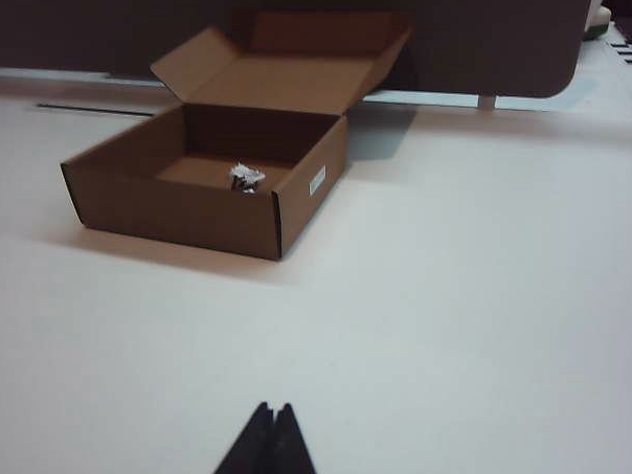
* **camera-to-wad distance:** 0.469 meters
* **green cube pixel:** Can't see any green cube
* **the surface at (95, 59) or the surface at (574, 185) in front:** The surface at (574, 185)
